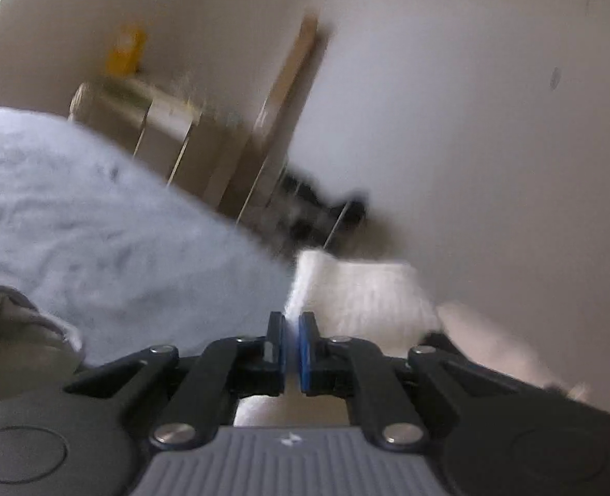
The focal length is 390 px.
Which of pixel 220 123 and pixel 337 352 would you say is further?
pixel 220 123

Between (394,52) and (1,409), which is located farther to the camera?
(394,52)

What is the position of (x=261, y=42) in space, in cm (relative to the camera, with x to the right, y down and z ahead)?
(-21.8, -104.8, 176.6)

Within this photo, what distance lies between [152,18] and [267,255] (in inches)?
66.95

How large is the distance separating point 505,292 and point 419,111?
2.770 feet

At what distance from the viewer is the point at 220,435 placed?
0.062m

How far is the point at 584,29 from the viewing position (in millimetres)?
1197

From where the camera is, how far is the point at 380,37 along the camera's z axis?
155.0 centimetres

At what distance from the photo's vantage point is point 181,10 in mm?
1809

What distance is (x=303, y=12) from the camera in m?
1.678

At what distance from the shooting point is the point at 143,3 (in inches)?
63.10

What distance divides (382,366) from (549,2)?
198.3cm

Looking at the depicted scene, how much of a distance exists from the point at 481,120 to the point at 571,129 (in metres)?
0.420

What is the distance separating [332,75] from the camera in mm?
1652

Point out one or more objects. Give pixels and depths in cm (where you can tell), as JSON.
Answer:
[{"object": "rumpled blue-grey bed", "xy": [54, 197], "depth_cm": 56.4}, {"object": "white garment", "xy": [354, 291]}]

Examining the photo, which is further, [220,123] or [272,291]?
[220,123]

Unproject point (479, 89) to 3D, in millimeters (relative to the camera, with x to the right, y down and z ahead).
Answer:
(749, -661, 1421)

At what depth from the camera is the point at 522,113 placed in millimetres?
1364
